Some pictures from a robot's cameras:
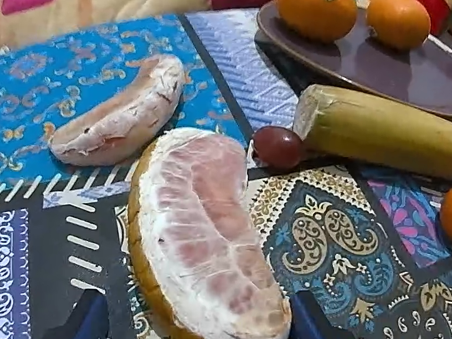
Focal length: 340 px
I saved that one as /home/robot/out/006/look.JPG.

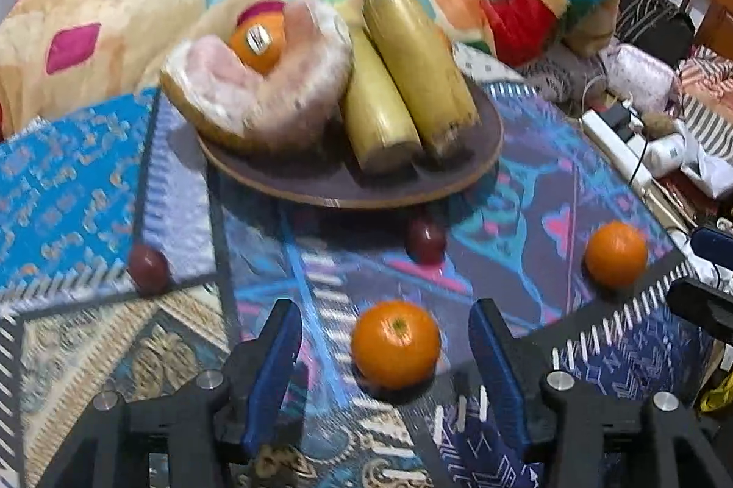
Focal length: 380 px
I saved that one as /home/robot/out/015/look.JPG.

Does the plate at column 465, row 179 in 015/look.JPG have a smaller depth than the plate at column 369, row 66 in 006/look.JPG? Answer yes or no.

Yes.

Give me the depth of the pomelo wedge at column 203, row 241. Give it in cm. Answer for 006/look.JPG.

11.6

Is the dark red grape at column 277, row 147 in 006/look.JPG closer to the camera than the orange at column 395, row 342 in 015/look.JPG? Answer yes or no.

No.

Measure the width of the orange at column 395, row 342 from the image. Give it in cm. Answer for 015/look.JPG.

3.3

